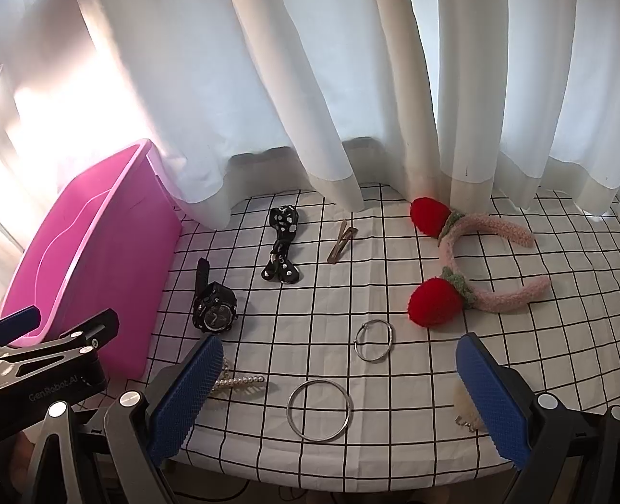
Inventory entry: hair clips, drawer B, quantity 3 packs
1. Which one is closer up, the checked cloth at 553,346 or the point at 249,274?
The checked cloth at 553,346, it seems.
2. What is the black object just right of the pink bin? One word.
Watch
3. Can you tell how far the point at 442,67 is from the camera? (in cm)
Looks like 26 cm.
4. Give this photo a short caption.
Accessories on a checked tablecloth
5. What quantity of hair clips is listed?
The listed quantity of hair clips is 3 packs.
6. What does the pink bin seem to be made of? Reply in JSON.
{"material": "plastic"}
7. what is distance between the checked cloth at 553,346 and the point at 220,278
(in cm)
Straight line: 48 cm.
